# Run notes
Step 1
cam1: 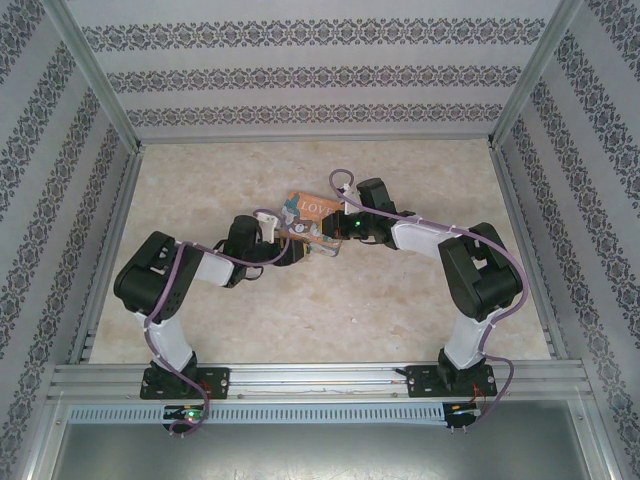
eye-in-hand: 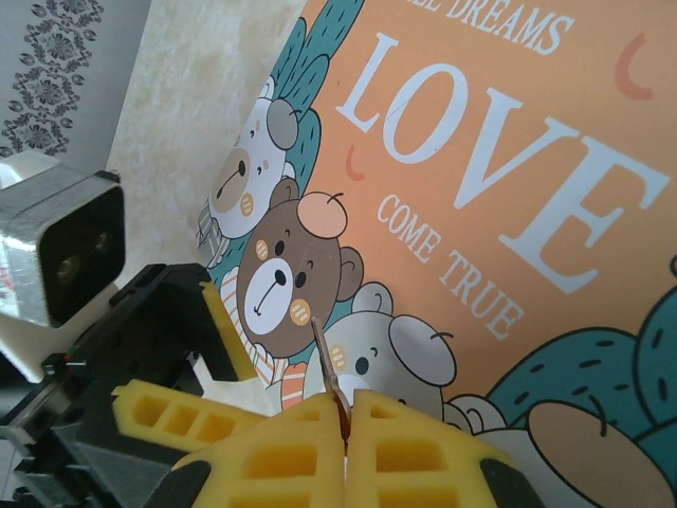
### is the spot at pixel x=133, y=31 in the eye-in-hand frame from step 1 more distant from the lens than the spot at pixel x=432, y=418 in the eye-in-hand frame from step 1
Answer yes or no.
Yes.

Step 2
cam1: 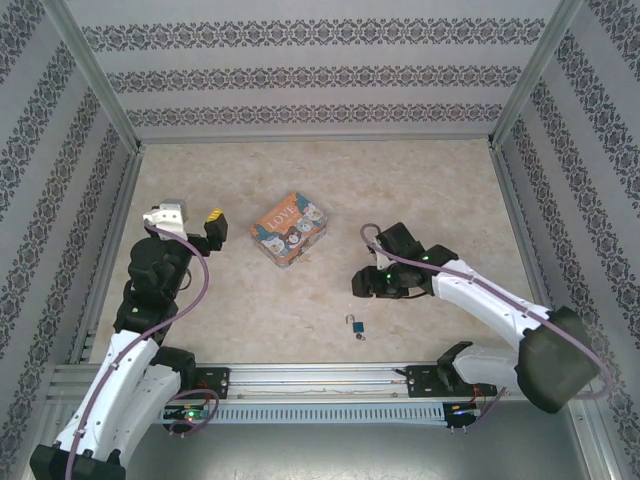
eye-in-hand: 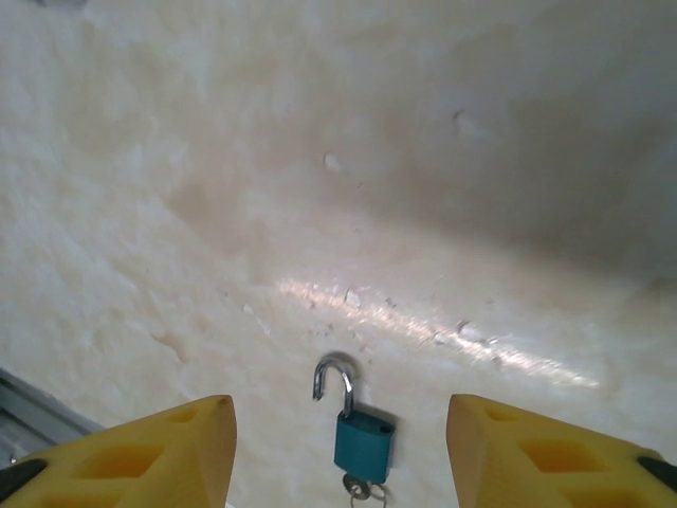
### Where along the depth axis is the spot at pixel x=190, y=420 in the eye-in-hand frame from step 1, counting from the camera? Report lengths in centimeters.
The depth is 13.7 cm.

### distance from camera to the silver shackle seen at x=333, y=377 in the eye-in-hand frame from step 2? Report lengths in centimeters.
Roughly 18.3 cm from the viewpoint.

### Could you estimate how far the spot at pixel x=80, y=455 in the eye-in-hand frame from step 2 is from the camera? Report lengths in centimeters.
The camera is 6.5 cm from the spot at pixel x=80, y=455 in the eye-in-hand frame from step 2.

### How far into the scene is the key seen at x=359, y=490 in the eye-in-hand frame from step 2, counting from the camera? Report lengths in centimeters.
It's 18.6 cm away.

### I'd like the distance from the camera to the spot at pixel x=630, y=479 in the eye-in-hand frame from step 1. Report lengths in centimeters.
6.2 cm from the camera.

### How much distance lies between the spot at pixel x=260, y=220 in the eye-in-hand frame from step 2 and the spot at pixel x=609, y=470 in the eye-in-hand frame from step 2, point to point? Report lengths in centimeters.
The distance is about 14.9 cm.

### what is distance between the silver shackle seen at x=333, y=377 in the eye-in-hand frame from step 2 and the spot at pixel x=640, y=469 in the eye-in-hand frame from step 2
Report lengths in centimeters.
Around 13.2 cm.

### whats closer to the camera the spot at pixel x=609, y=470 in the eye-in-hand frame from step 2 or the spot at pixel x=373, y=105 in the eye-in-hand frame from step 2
The spot at pixel x=609, y=470 in the eye-in-hand frame from step 2, it seems.

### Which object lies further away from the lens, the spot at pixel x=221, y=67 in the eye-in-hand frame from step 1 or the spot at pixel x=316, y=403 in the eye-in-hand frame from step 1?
The spot at pixel x=221, y=67 in the eye-in-hand frame from step 1, it's more distant.

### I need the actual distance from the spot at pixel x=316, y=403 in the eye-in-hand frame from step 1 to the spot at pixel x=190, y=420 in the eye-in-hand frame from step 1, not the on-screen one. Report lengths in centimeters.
The distance is about 7.4 cm.

